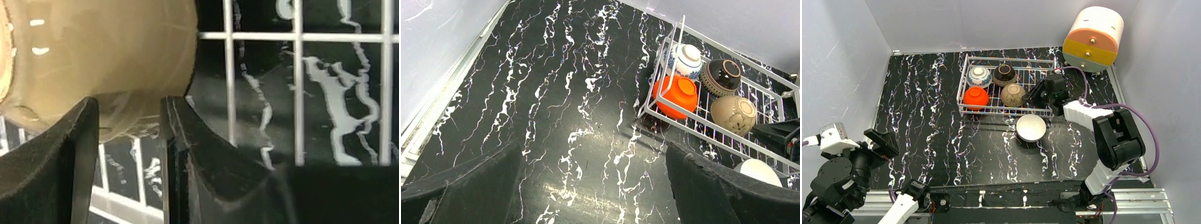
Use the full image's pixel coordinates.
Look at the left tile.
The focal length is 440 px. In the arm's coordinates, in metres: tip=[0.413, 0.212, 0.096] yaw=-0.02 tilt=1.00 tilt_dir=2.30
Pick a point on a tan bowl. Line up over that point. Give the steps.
Tan bowl: pixel (96, 7)
Spot straight below the gripper: (146, 99)
Offset right in the picture ≈ -0.008 m
Offset up in the picture ≈ 0.033 m
Picture right, in the arm's axes = (cos(yaw), sin(yaw)) = (cos(-0.02), sin(-0.02)) = (1.000, -0.020)
Picture up, in the arm's axes = (-sin(yaw), cos(yaw)) = (0.020, 1.000)
Move = offset right × picture right + offset up × picture up = -0.008 × (1.000, -0.020) + 0.033 × (0.020, 1.000) = (-0.007, 0.033) m
Target = tip + move = (0.413, 0.212) + (-0.007, 0.033) = (0.406, 0.245) m
Length of the move = √((-0.007)² + 0.033²) = 0.034 m
Already lined up (within 0.02 m)? 0.034 ≥ 0.02, so no
